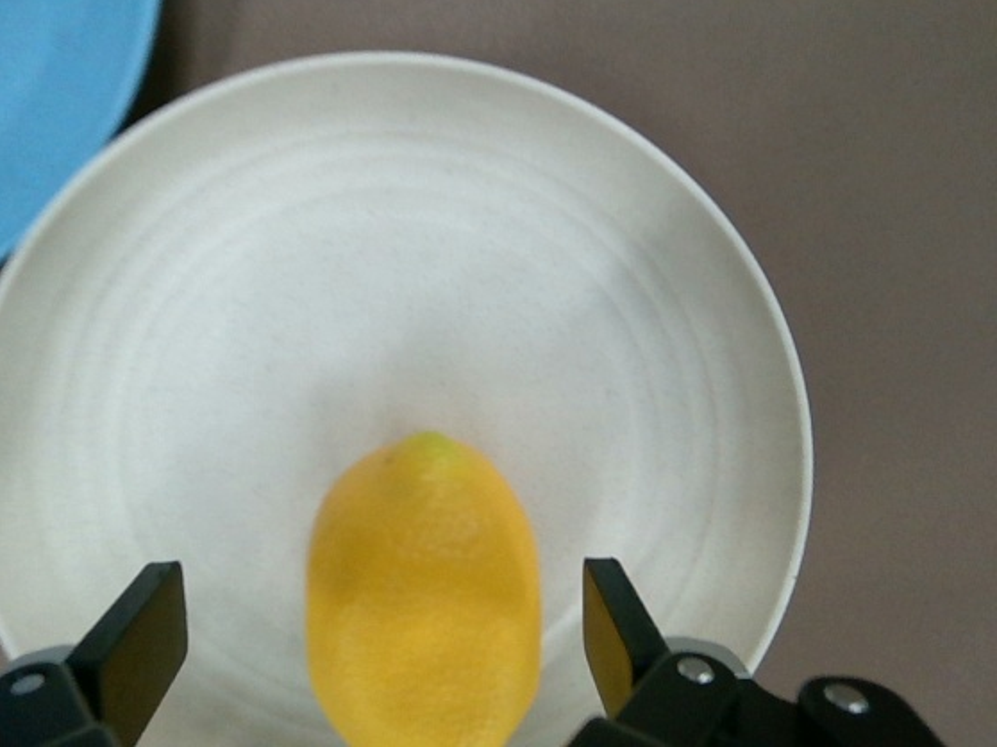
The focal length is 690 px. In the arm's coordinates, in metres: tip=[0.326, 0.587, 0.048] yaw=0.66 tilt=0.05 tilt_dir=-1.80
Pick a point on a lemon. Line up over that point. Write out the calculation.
Lemon: at (426, 595)
Where the gripper would land: (384, 572)
Error right in the image ≈ 0.010 m
Error up in the image ≈ 0.000 m
Image right, in the arm's axes = (cos(yaw), sin(yaw)) = (cos(0.66), sin(0.66)) = (0.790, 0.613)
Image up, in the arm's axes = (-sin(yaw), cos(yaw)) = (-0.613, 0.790)
Move = error right × image right + error up × image up = 0.010 × (0.790, 0.613) + 0.000 × (-0.613, 0.790) = (0.008, 0.006) m
New position = tip + move = (0.326, 0.587) + (0.008, 0.006) = (0.334, 0.593) m
Length of the move = √(0.008² + 0.006²) = 0.010 m
Lined up to begin with (within 0.02 m)? 0.010 < 0.02, so yes
